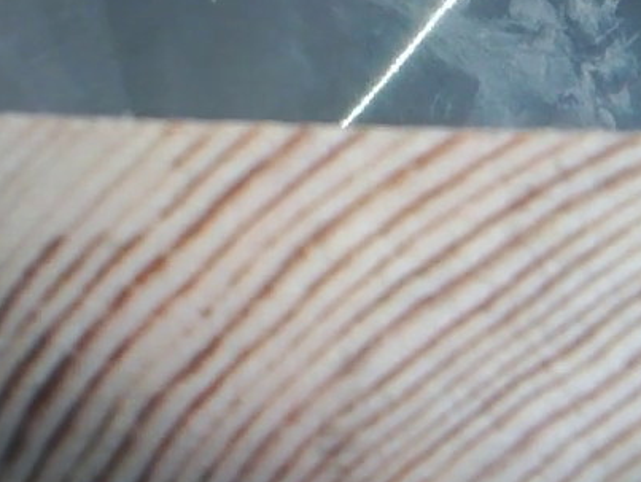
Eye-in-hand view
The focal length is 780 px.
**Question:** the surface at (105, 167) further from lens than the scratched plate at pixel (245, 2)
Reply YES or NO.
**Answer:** NO

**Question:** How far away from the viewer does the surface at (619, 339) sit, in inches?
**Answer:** 2.6 in

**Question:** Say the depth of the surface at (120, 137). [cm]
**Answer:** 6.4 cm

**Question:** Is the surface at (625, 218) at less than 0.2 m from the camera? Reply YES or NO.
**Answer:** YES

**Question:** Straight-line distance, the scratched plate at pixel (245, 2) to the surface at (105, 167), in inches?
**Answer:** 3.5 in

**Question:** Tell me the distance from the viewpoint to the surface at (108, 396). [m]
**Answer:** 0.064 m

